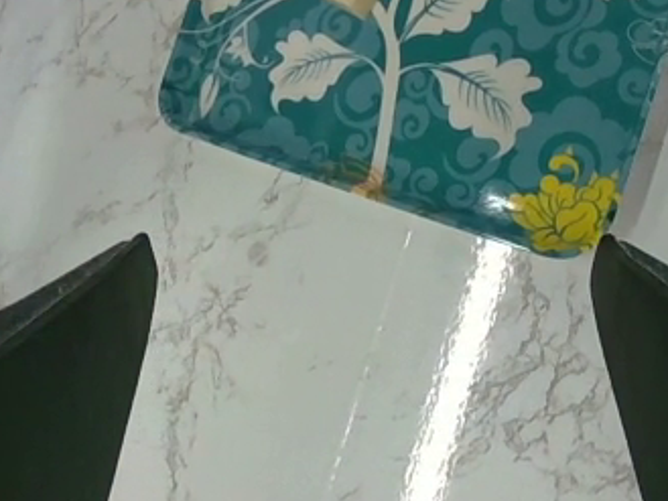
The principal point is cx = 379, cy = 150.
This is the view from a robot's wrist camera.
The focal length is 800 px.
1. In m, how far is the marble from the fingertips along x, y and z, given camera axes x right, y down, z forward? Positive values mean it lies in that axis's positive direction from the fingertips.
(0.000, 0.114, 0.226)
